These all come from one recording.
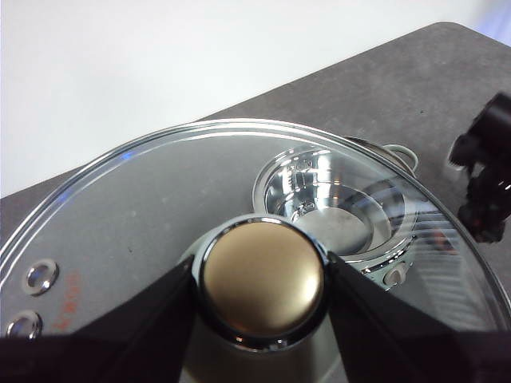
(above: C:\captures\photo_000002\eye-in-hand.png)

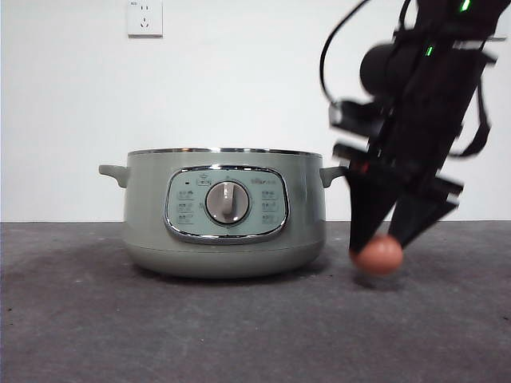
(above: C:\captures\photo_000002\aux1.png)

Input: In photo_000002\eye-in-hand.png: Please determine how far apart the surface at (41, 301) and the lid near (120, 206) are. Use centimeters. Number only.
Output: 6
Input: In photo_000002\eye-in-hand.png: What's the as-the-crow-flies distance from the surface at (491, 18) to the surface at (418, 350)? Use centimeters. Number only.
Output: 144
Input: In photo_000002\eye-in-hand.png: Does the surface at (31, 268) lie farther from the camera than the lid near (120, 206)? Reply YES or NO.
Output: NO
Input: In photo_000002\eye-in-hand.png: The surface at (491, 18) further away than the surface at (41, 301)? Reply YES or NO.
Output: YES
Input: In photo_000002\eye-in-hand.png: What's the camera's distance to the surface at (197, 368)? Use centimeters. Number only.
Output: 12
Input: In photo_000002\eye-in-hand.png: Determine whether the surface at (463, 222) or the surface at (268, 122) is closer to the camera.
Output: surface at (268, 122)
